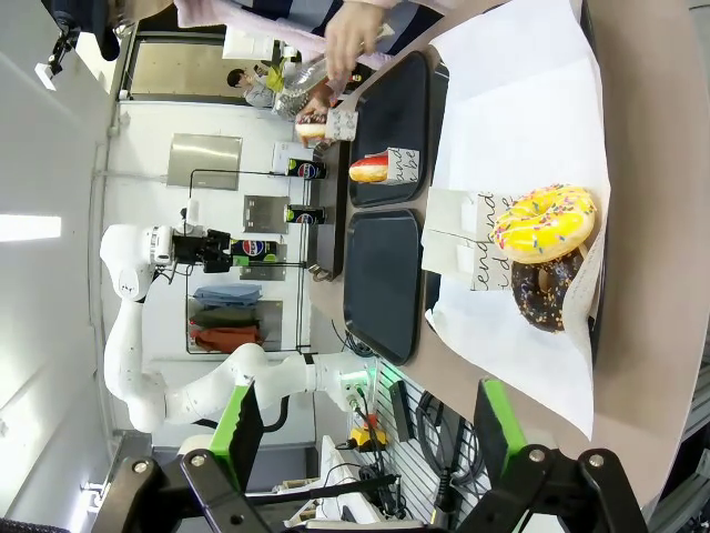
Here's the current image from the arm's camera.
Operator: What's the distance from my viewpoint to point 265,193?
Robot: Close to 464.8 cm.
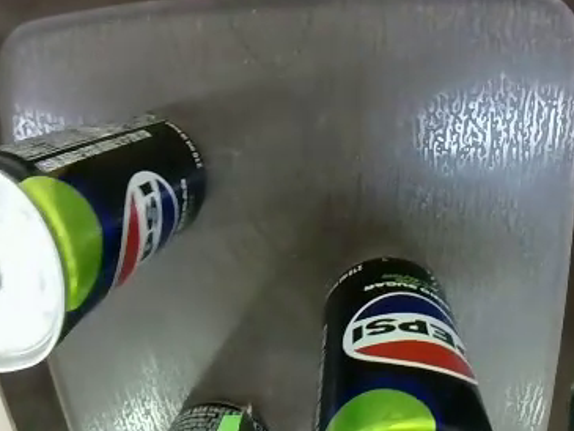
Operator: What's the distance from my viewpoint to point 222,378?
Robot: Close to 25.5 cm.
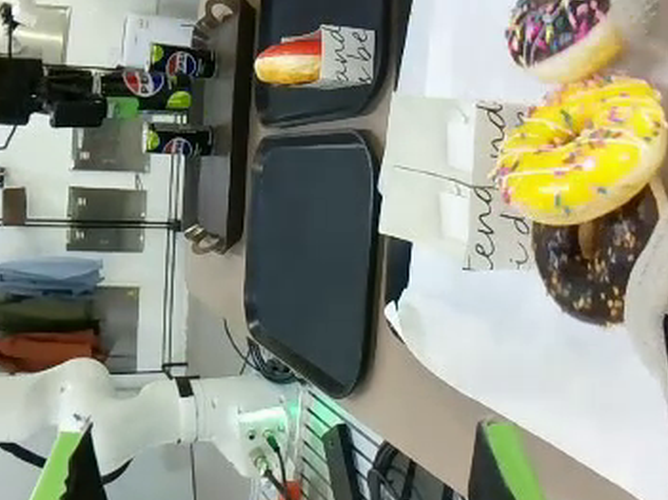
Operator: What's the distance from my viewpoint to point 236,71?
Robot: Close to 93.5 cm.
